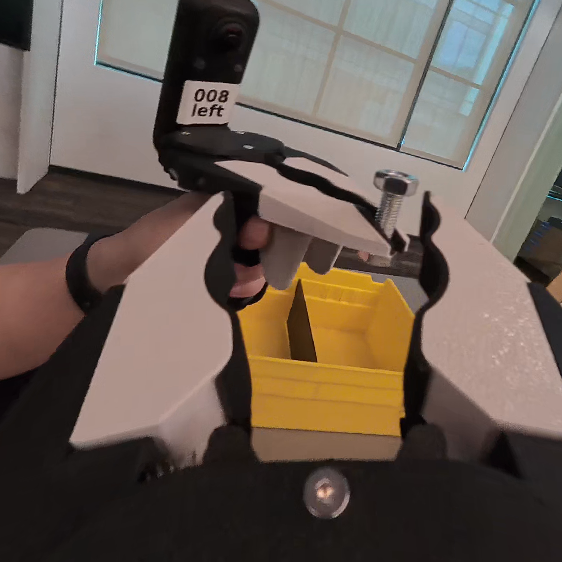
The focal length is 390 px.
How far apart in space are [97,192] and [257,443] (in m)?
2.56

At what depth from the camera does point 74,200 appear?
242.6 cm

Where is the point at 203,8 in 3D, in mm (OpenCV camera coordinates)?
(-40, -146, 193)

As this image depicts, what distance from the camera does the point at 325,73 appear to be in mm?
2649

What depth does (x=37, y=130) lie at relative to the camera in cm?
232.4

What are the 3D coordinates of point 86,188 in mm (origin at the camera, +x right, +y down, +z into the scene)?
(-1214, -629, 2628)

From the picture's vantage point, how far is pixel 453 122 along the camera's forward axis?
2998mm

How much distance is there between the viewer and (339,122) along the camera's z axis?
2.86m

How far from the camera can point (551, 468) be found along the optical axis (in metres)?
0.06

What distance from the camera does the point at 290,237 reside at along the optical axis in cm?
19.3

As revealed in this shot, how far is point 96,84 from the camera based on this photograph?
8.035 feet

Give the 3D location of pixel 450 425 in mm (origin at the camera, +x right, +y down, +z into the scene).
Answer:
(31, 25, 70)

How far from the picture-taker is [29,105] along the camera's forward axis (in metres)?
2.14
